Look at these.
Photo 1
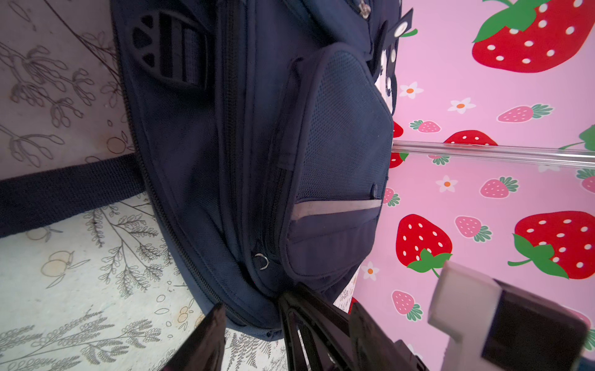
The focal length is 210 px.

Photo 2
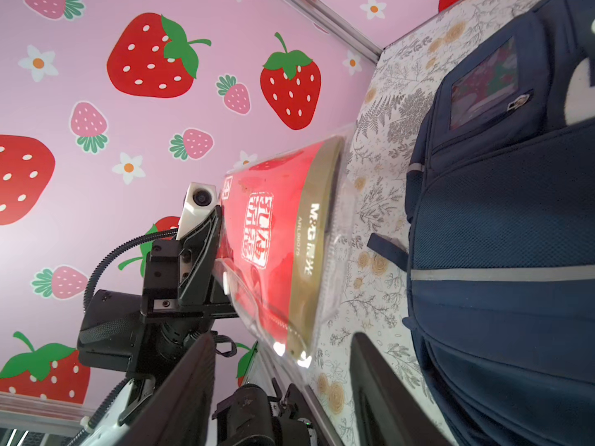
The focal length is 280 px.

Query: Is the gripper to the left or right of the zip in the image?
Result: left
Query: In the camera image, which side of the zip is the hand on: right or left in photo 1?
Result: right
